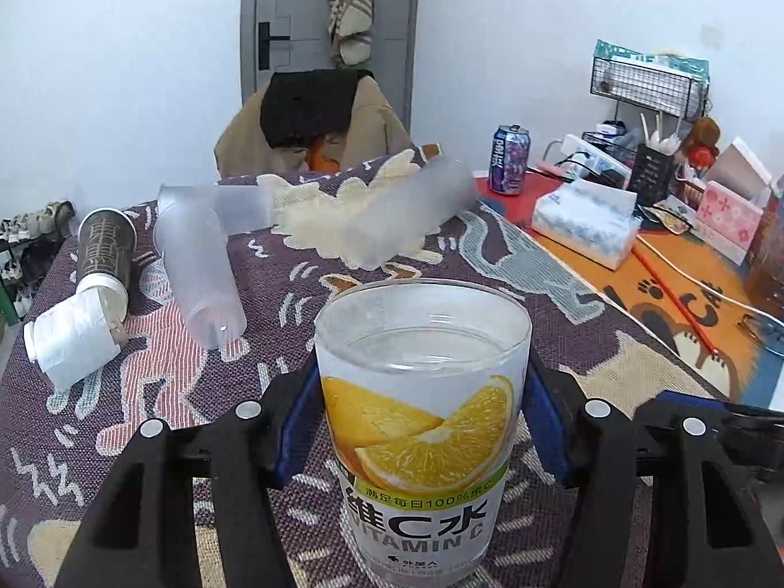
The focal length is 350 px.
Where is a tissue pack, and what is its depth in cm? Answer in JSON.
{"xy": [583, 224], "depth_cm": 42.6}
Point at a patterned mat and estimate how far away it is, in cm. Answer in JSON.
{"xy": [285, 320], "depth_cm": 30.3}
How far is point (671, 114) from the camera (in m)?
0.55
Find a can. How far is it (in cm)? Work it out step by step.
Pixel: (509, 160)
Edge pixels: (490, 156), (527, 162)
Size in pixels = sqrt((527 - 490)^2 + (162 - 156)^2) = 37 px
Actual size ≈ 6.4 cm
Depth = focal length * actual size / size in pixels = 350 * 6.4 / 37 = 60.5 cm
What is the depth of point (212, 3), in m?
1.08
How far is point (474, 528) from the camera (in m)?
0.09
